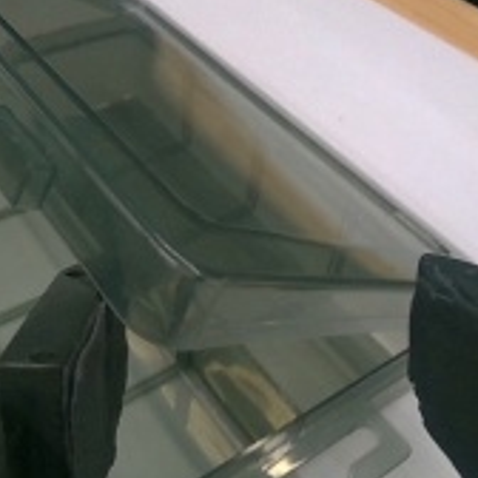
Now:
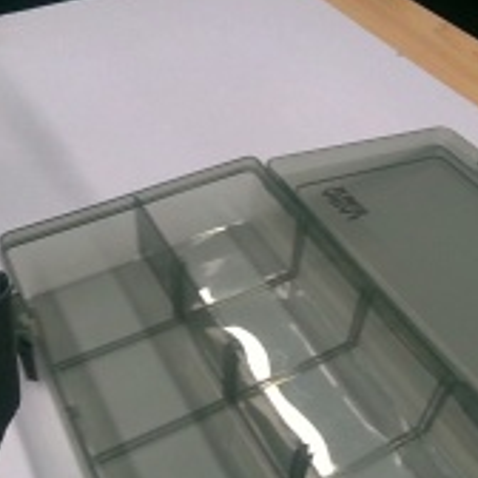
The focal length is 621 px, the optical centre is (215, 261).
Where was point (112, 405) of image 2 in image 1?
out of view
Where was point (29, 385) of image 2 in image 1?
out of view
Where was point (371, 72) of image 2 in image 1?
out of view
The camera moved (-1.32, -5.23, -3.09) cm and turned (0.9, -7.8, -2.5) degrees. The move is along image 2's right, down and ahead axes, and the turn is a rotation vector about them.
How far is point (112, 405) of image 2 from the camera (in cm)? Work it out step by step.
Same point in image 1: out of view, so can't triangulate
Depth by eye: about 25.9 cm
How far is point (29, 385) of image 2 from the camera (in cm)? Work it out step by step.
Same point in image 1: out of view, so can't triangulate
Depth by eye: about 26.6 cm
